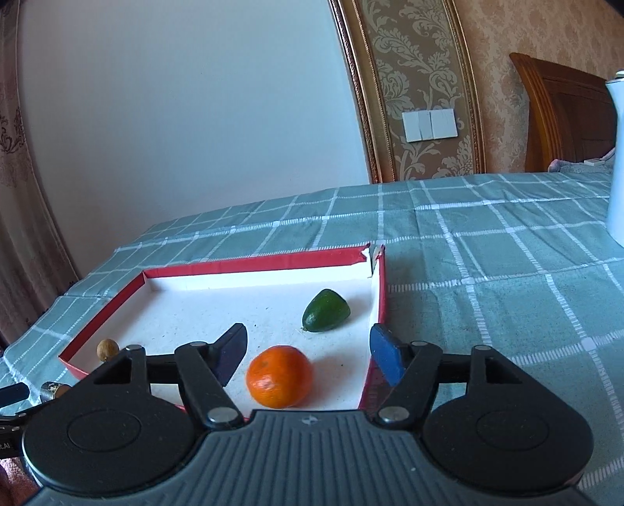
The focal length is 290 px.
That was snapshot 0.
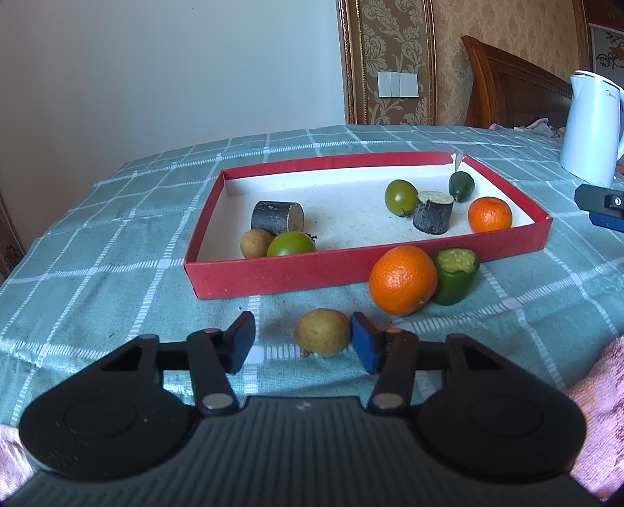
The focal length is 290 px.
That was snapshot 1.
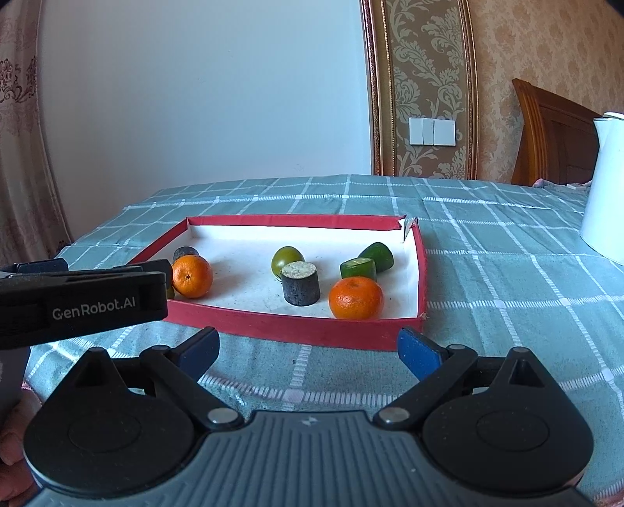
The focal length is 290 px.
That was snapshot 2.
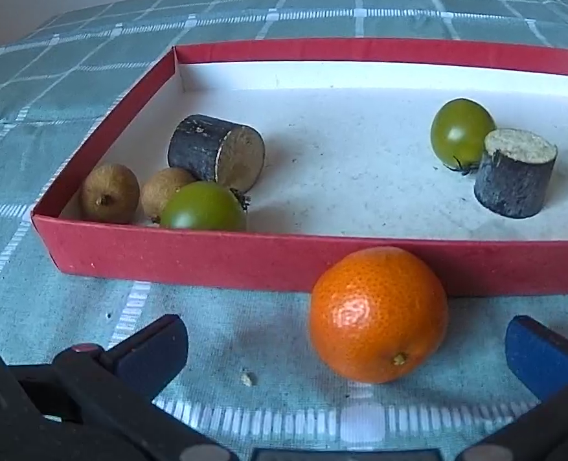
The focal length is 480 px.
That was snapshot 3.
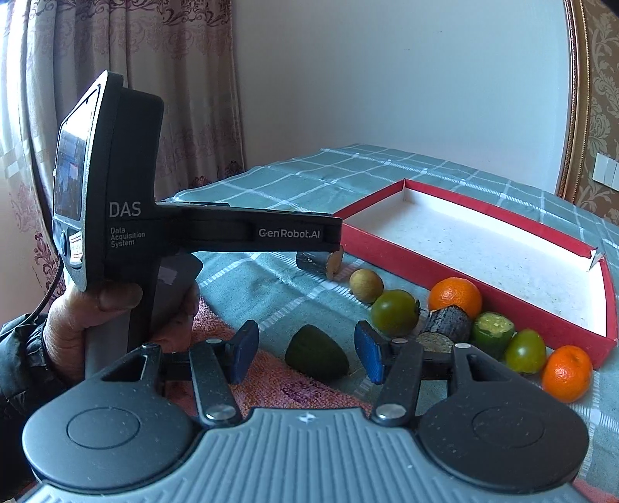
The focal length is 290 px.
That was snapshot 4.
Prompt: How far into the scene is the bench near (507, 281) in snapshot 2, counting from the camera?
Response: 10.5 inches

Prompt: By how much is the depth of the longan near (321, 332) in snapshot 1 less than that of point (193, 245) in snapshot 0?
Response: 14.9 inches

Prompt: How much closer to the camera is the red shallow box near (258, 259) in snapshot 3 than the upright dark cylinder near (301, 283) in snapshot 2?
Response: 3.3 inches

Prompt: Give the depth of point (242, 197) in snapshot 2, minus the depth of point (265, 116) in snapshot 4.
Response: -19.3 inches

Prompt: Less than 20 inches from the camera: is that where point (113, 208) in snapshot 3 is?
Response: yes

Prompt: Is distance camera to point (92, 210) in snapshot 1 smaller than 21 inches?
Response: yes

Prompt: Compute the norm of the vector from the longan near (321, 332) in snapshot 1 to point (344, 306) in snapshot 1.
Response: 1.8 inches

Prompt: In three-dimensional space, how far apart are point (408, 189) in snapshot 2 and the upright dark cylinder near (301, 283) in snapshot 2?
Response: 16.3 inches

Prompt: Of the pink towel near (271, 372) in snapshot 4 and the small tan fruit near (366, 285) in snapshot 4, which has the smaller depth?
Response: the pink towel

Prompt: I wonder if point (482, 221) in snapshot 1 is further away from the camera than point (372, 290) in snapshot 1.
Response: yes

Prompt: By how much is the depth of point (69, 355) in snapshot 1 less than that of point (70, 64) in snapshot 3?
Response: 11.0 inches

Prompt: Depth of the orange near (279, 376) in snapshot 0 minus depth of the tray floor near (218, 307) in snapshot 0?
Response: -5.4 inches

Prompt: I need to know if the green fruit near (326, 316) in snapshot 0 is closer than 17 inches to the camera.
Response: yes

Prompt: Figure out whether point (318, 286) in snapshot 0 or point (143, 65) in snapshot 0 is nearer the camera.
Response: point (318, 286) in snapshot 0

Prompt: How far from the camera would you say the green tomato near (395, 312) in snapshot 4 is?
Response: 7.7 inches

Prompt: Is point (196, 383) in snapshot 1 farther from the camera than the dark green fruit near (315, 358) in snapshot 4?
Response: no

